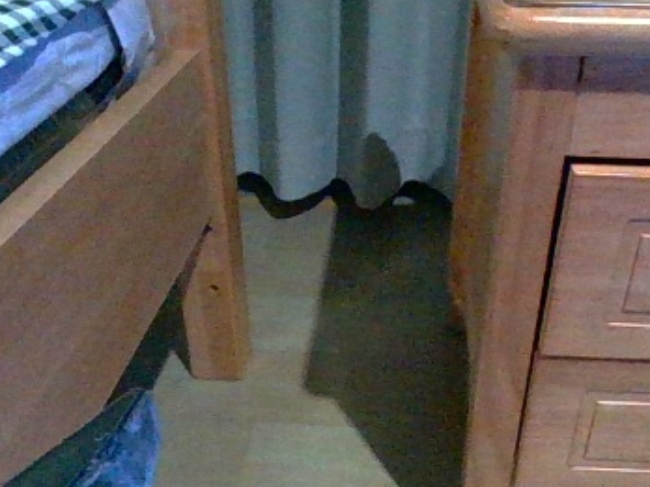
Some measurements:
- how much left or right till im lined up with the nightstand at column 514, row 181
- 6.9 centimeters to the right, approximately.
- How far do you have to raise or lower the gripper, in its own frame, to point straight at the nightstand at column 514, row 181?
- Go 10.9 centimeters down.
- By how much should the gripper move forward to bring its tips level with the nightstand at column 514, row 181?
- The nightstand at column 514, row 181 is 33.2 centimeters ahead.
